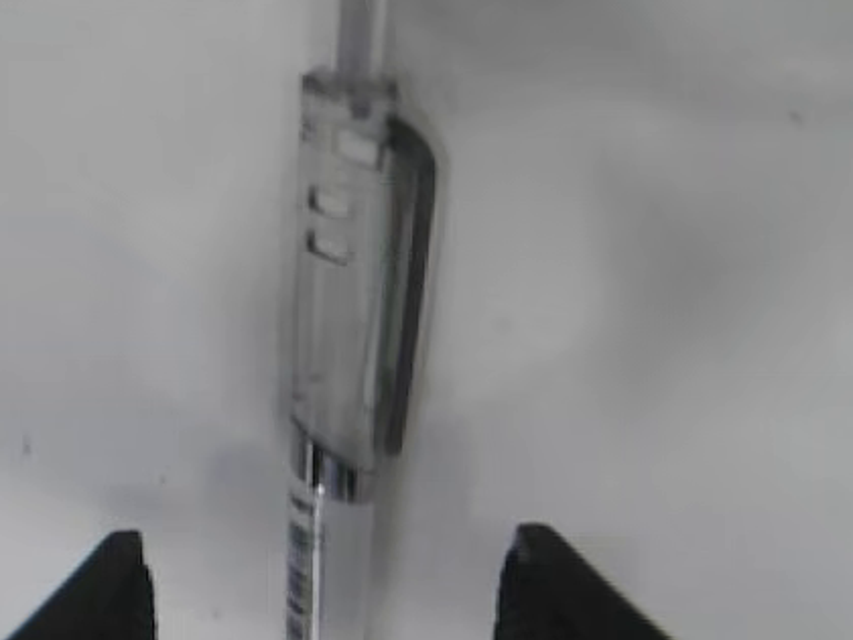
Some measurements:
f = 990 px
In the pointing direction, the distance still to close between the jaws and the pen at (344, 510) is 0.01 m.
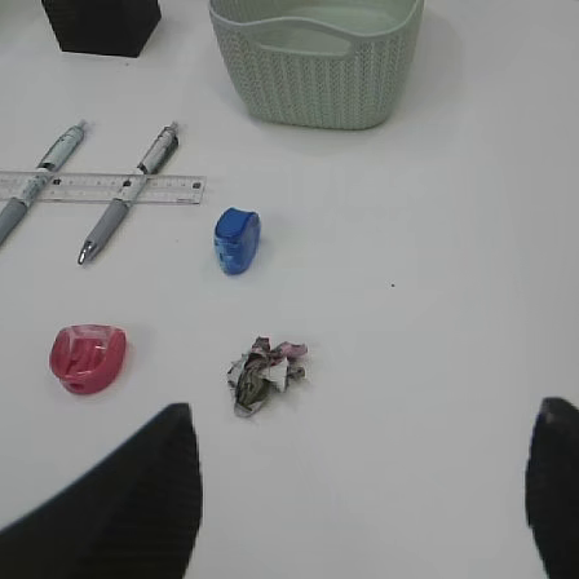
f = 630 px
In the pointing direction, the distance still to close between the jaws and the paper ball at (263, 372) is 0.21 m.
